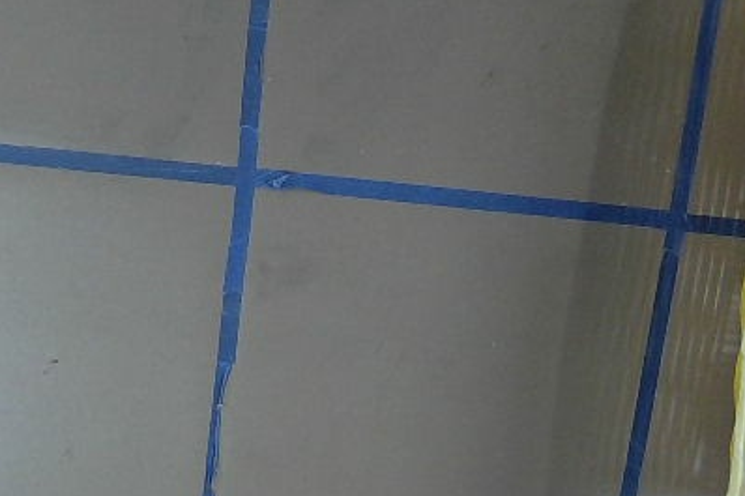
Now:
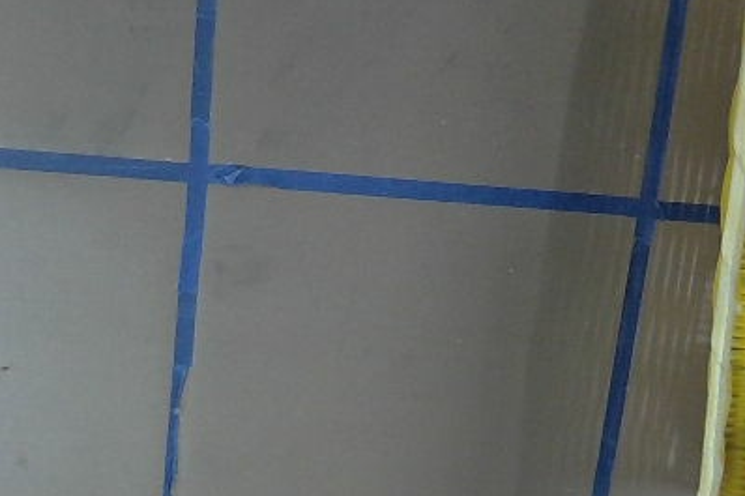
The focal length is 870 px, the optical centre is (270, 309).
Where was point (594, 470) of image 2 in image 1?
[621, 474]
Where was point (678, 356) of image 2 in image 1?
[705, 365]
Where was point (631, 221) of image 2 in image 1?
[661, 233]
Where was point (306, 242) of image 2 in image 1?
[347, 246]
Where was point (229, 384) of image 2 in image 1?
[270, 382]
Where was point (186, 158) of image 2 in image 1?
[235, 162]
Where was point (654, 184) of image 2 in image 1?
[683, 197]
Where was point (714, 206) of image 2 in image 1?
[741, 220]
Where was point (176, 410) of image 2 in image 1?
[218, 406]
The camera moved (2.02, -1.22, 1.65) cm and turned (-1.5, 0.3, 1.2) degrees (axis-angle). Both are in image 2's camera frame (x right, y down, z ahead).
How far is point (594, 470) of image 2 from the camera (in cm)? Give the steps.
In image 1: (621, 474)
Lens distortion: small
Without the rotation = (621, 474) rotated by (1.5, -0.3, -1.2) degrees = (617, 443)
Shift in y = 443 - 470 = -27 px
Pixels from centre = 443 - 309 = 134 px
Depth = (focal length * move down - pixels from centre * move ahead) / shift = (870 * (-1.22) - 134 * 1.65) / (-27) = (-1061.4 - 221.1) / (-27) = -1282.5 / (-27) = 47.5 cm
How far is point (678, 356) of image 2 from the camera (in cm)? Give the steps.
In image 1: (705, 365)
Lens distortion: small
Without the rotation = (705, 365) rotated by (1.5, -0.3, -1.2) degrees = (700, 333)
Shift in y = 333 - 356 = -23 px
Pixels from centre = 333 - 309 = 24 px
Depth = (focal length * move down - pixels from centre * move ahead) / shift = (870 * (-1.22) - 24 * 1.65) / (-23) = (-1061.4 - 39.6) / (-23) = -1101 / (-23) = 47.9 cm
